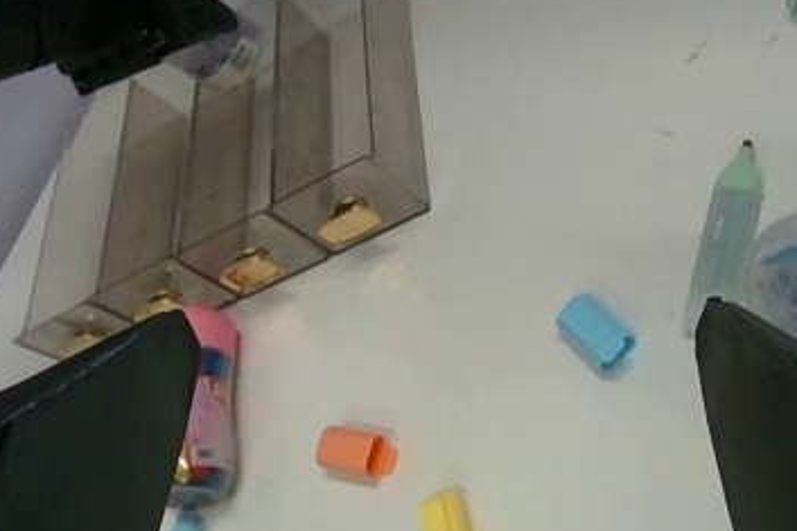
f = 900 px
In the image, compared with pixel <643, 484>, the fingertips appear higher.
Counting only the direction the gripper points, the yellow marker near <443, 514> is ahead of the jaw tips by 8cm.
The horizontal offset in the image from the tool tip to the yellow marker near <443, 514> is 1cm to the left.
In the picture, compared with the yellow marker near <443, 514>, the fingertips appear higher.
